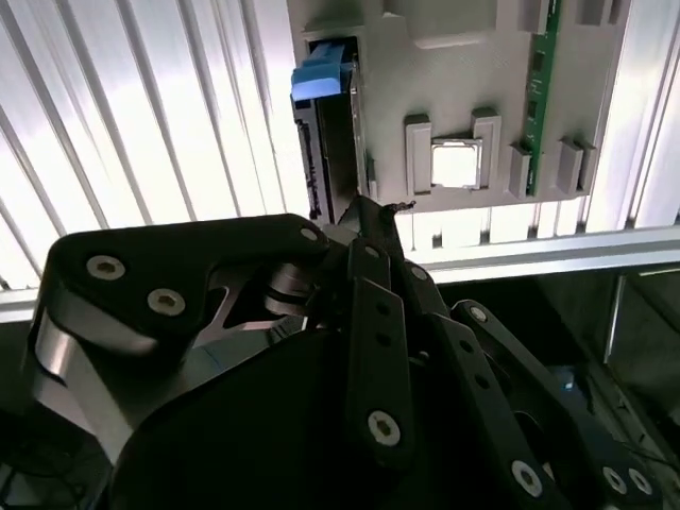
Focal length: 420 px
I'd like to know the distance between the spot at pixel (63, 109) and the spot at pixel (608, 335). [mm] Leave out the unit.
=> 1410
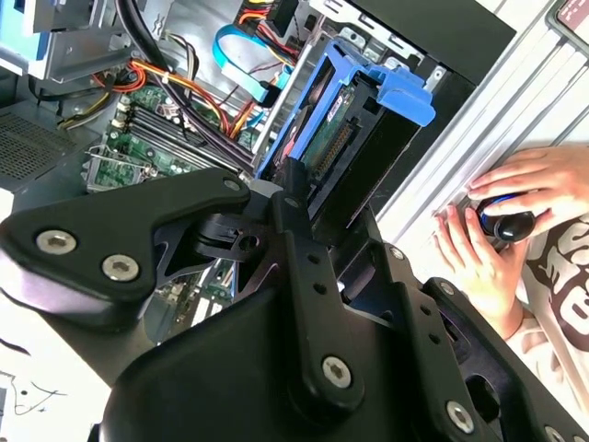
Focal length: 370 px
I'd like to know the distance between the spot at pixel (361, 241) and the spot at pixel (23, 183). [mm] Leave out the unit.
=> 310
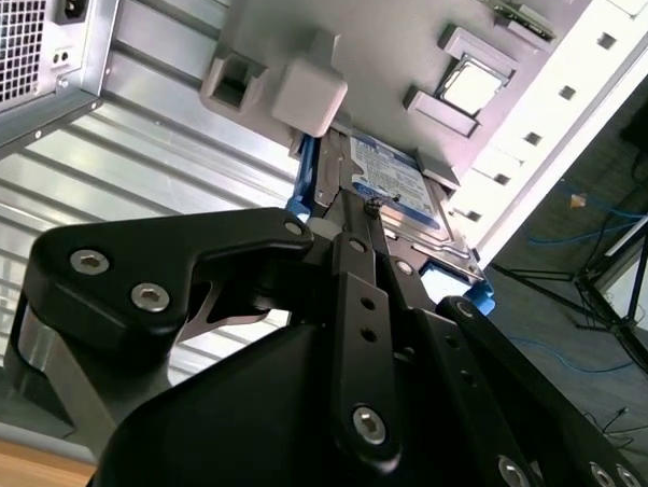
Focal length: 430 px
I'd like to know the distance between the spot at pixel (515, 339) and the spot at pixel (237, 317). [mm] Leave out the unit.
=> 1654
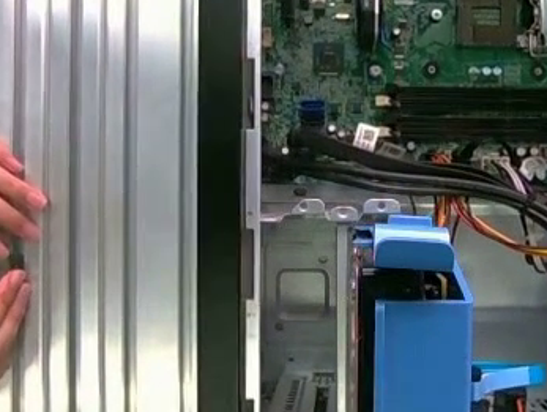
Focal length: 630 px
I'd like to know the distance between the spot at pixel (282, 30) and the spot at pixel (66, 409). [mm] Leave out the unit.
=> 310
